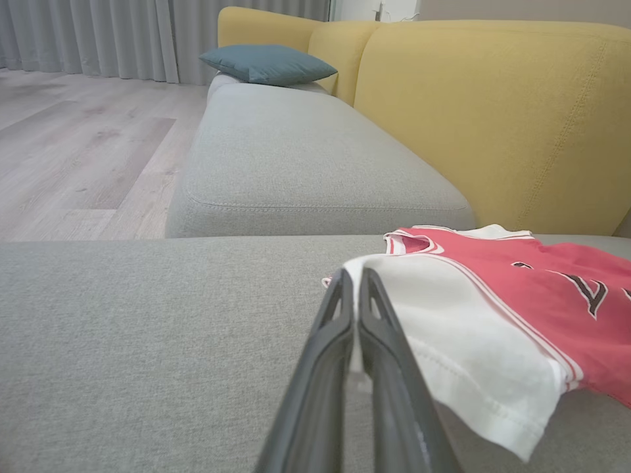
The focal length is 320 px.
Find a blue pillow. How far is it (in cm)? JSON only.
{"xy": [271, 64], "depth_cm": 138.4}
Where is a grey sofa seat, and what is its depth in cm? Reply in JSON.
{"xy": [119, 343], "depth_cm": 20.4}
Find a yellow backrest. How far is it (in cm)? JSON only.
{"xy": [534, 106], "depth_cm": 55.8}
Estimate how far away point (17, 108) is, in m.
1.694
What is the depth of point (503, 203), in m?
0.635
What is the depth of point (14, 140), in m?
1.335
